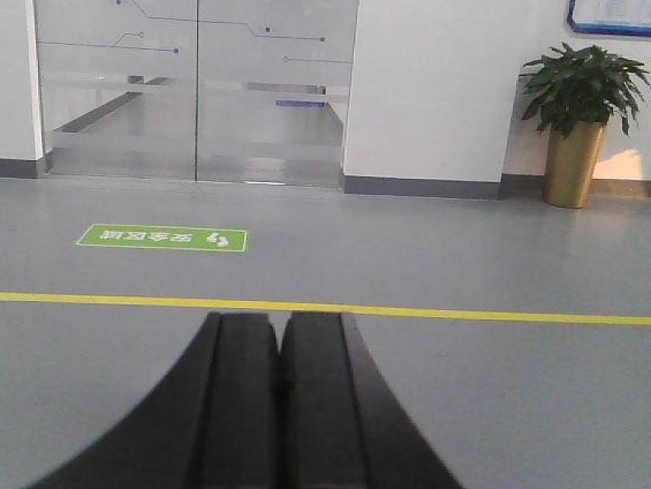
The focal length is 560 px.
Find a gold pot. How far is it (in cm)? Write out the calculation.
Position in the image: (574, 163)
Edges: (566, 206), (579, 122)
Apparent size = sqrt((579 - 566)^2 + (206 - 122)^2) = 85 px
Physical size ≈ 51.0 cm
Distance = focal length * physical size / apparent size = 560 * 51.0 / 85 = 336.0 cm
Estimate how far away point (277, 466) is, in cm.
9.2
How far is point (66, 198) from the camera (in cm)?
305.6
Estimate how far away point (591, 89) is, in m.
3.090
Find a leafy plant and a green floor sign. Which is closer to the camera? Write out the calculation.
Leafy plant: at (581, 85), depth ≈ 310.7 cm
Green floor sign: at (163, 239), depth ≈ 259.3 cm
Comparison: 259.3 < 310.7
Answer: green floor sign
